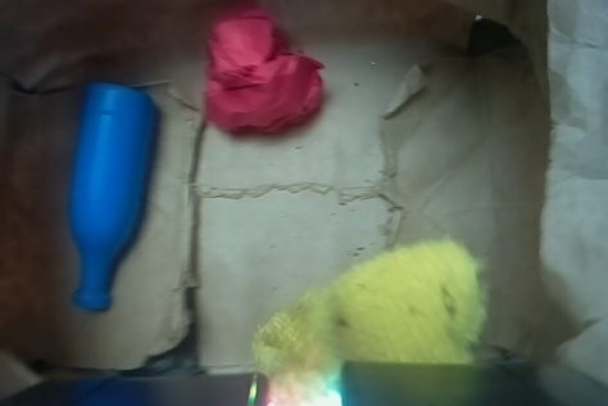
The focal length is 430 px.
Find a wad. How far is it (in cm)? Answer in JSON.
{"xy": [257, 66], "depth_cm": 17.5}
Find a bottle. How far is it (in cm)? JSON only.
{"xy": [109, 188], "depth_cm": 20.8}
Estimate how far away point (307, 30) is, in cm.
20.9
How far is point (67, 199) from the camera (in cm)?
21.8
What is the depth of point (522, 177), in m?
0.19
